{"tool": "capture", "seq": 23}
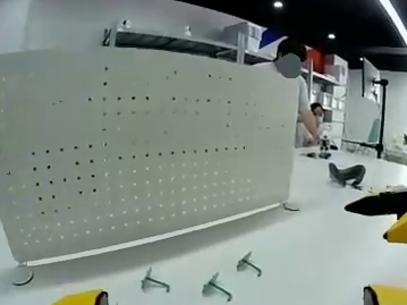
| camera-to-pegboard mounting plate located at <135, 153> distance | 0.421 meters |
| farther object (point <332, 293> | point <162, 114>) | point <162, 114> |
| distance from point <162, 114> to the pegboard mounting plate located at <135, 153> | 0.087 meters |
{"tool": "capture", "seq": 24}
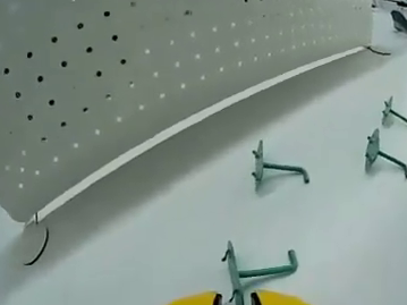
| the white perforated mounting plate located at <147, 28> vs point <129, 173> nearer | the white perforated mounting plate located at <147, 28> |
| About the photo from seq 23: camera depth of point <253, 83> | 0.536 meters |
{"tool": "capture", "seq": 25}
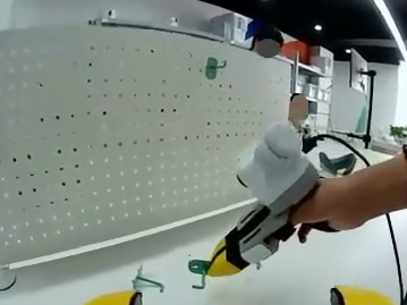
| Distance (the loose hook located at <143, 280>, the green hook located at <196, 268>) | 0.085 meters |
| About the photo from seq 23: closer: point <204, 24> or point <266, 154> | point <266, 154> |
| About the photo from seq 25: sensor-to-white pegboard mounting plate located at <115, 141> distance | 0.375 meters |
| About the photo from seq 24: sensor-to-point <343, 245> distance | 0.126 meters |
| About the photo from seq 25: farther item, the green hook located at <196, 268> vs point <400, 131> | point <400, 131> |
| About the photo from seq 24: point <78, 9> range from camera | 0.165 meters |
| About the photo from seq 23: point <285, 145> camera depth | 0.633 meters |
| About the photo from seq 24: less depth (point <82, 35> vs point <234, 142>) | point <82, 35> |
